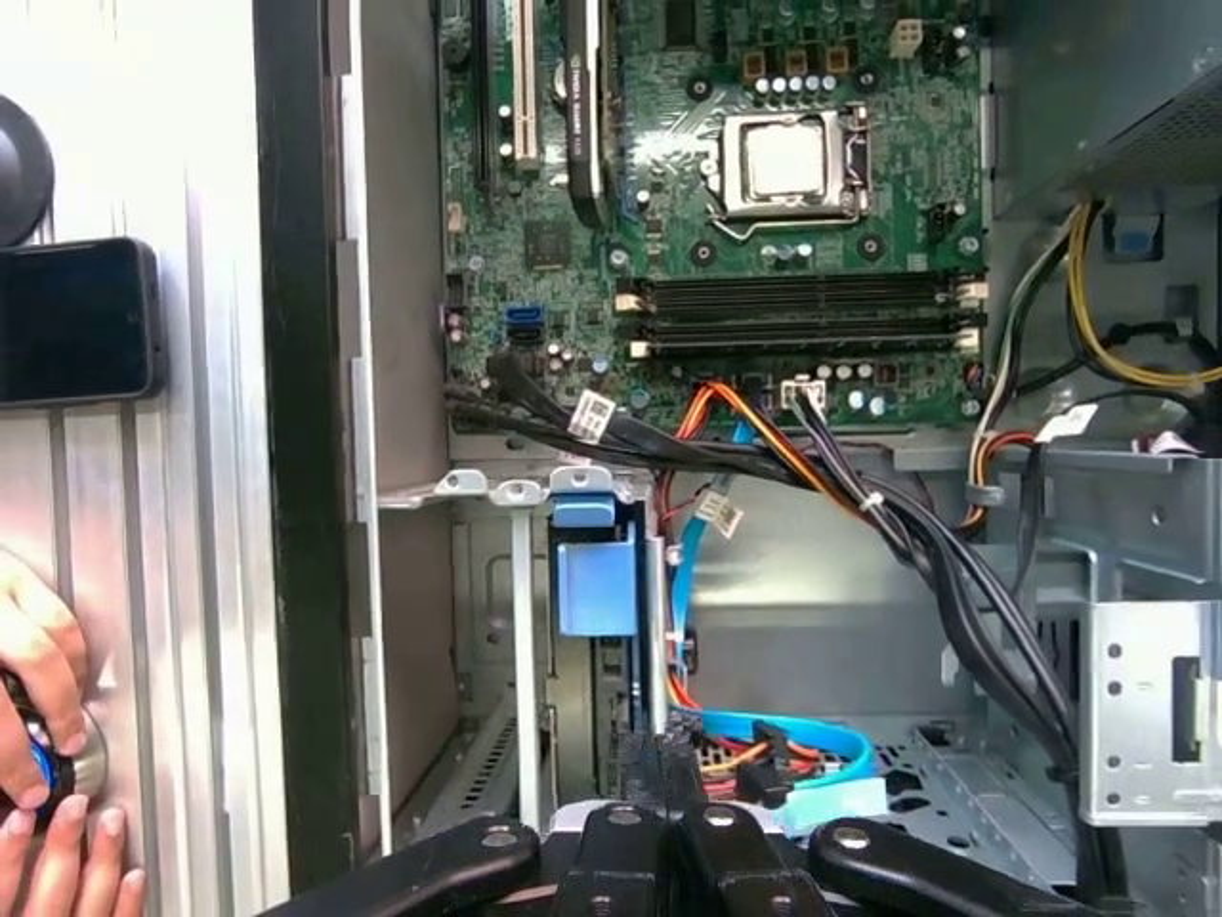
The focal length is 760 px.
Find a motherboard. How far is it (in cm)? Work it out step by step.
Location: (701, 190)
Endpoints: (443, 213), (982, 213)
Span in pixels = 982 - 443 = 539 px
Actual span ≈ 24.4 cm
Distance = focal length * actual span / span in pixels = 760 * 24.4 / 539 = 34.4 cm
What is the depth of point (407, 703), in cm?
28.7
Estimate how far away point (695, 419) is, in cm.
30.8
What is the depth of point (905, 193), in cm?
33.6
